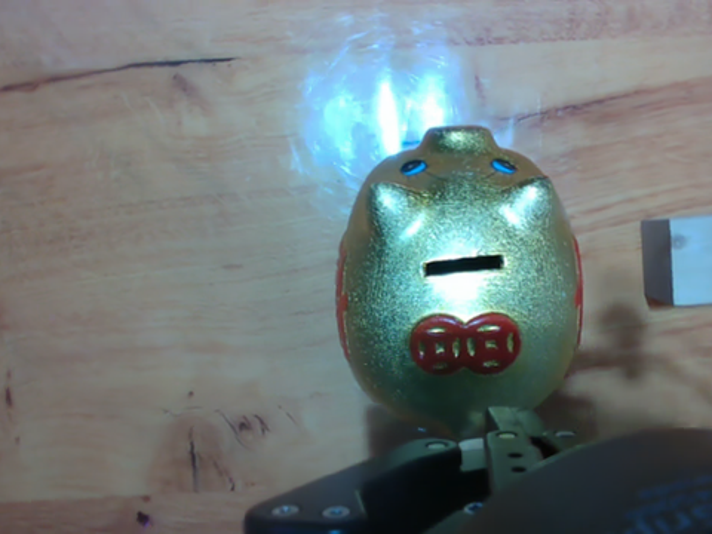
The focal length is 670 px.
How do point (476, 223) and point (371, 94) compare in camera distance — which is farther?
point (371, 94)

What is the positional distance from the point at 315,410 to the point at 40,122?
249mm

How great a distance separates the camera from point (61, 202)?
43.6 cm

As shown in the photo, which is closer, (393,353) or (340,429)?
(393,353)

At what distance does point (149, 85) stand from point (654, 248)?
0.32 m

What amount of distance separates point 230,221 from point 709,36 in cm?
31.6

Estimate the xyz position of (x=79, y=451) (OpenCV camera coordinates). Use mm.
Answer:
(-178, 119, 447)

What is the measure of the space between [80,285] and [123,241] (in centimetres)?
4.0

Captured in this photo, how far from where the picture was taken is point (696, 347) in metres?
0.41

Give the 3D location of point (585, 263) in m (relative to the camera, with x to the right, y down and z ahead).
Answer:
(0.144, -0.002, 0.415)

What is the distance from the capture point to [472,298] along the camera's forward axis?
301 mm

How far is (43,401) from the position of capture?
446 mm

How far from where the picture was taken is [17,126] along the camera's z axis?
43.5 centimetres

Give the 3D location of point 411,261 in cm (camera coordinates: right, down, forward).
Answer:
(2.6, -0.2, 30.8)

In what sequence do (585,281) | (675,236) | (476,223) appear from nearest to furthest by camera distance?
(476,223) → (675,236) → (585,281)

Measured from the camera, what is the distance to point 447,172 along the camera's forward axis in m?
0.32

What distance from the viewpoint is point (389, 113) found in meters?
0.42

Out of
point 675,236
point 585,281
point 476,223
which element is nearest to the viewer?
point 476,223

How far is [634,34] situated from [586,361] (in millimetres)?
204

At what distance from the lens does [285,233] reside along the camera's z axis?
1.402ft

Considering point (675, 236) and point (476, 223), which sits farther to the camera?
point (675, 236)

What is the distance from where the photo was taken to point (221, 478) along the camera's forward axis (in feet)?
1.45

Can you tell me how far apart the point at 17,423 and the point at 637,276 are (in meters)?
0.41
